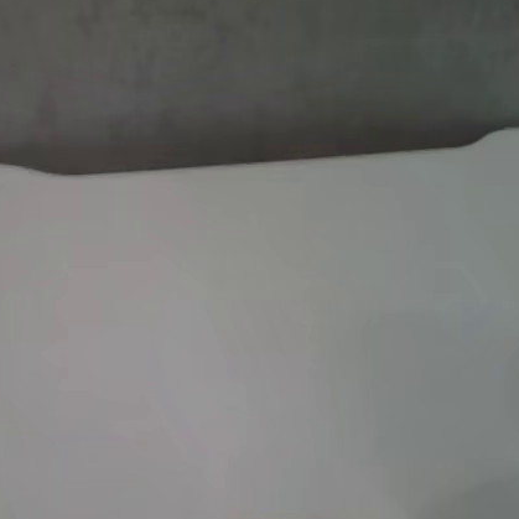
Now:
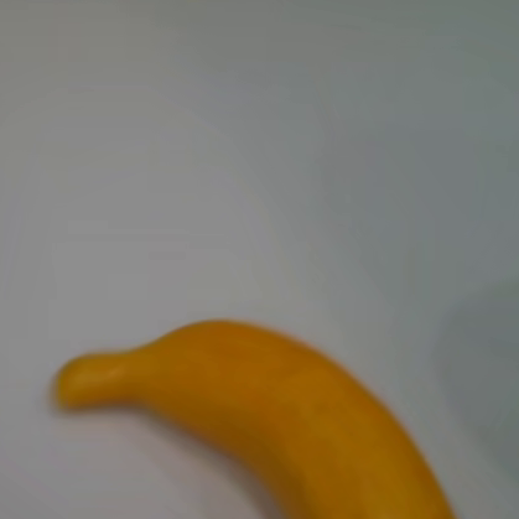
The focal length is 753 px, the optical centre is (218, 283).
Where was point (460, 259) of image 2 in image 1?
[434, 457]
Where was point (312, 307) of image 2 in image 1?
[303, 501]
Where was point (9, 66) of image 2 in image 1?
[47, 244]
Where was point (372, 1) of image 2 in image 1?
[368, 189]
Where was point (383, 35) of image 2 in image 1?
[376, 223]
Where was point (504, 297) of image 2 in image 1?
[472, 497]
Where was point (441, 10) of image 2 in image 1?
[429, 199]
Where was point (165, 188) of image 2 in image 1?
[178, 374]
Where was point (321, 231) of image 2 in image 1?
[313, 422]
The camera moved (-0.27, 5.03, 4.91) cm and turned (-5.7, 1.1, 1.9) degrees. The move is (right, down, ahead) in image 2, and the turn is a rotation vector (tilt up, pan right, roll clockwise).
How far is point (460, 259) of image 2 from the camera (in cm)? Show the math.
Match in image 1: (434, 457)
Lens distortion: small
Corrected for the turn = (434, 457) rotated by (5.7, -1.1, -1.9) degrees = (419, 372)
Shift in y = 372 - 259 = 113 px
Pixels from centre = 372 - 283 = 89 px
Depth = (focal length * move down - pixels from centre * move ahead) / shift = (753 * 5.03 - 89 * 4.91) / 113 = (3787.59 - 436.99) / 113 = 3350.6 / 113 = 29.7 cm
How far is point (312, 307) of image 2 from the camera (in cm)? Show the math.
Match in image 1: (303, 501)
Lens distortion: small
Corrected for the turn = (303, 501) rotated by (5.7, -1.1, -1.9) degrees = (292, 419)
Shift in y = 419 - 307 = 112 px
Pixels from centre = 419 - 283 = 136 px
Depth = (focal length * move down - pixels from centre * move ahead) / shift = (753 * 5.03 - 136 * 4.91) / 112 = (3787.59 - 667.76) / 112 = 3119.83 / 112 = 27.9 cm
